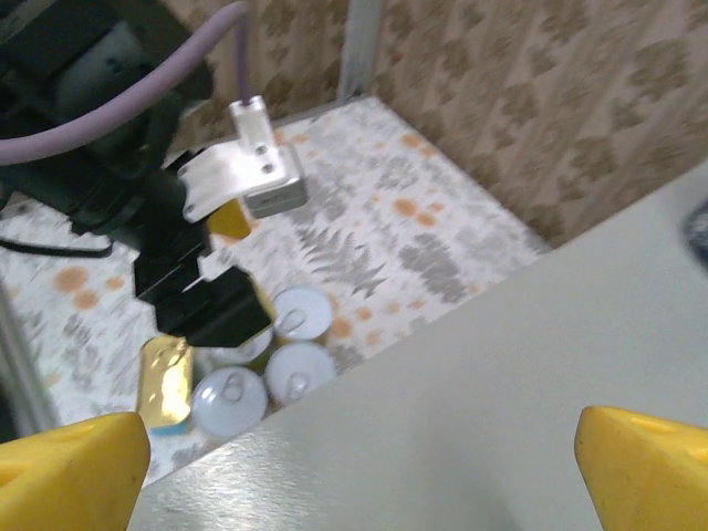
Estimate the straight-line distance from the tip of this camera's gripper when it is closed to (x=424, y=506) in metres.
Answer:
0.074

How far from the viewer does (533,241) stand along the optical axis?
0.722 m

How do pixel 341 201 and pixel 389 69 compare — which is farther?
pixel 389 69

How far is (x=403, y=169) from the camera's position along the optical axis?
0.779 meters

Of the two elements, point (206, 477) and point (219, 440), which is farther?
point (219, 440)

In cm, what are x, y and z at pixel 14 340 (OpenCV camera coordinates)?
(-40.4, 8.8, 50.3)

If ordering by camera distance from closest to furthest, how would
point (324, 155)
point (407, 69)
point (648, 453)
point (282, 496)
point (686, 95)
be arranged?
point (648, 453) < point (282, 496) < point (686, 95) < point (324, 155) < point (407, 69)

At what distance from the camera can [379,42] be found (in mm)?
851

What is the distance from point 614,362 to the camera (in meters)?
0.193

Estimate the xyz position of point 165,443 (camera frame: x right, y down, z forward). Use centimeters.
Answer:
(-20.7, 19.2, 46.2)

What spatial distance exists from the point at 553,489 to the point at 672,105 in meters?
0.546

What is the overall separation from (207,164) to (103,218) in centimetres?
7.2

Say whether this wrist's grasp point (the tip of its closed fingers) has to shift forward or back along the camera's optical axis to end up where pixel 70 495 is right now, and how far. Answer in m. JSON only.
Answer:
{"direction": "back", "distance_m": 0.023}

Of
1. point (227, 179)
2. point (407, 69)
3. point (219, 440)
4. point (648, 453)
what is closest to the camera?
point (648, 453)

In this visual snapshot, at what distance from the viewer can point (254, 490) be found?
0.461ft

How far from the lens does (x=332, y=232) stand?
668mm

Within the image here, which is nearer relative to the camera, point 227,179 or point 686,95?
point 227,179

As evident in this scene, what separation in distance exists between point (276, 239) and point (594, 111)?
484 millimetres

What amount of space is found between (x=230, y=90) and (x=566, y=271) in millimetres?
719

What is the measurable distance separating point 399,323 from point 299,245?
19.0 centimetres

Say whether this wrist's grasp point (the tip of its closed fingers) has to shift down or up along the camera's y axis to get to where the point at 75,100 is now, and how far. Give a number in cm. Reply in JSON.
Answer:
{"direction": "up", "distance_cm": 10.8}

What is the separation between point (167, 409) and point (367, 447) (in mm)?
351

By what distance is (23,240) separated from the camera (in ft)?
1.909

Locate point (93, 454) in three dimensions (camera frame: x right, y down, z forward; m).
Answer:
(-0.047, 0.034, 0.076)

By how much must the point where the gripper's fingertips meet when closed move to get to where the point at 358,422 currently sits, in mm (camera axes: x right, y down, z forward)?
(-1, 22, 66)

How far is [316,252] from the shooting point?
2.106ft

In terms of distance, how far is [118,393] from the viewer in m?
0.485
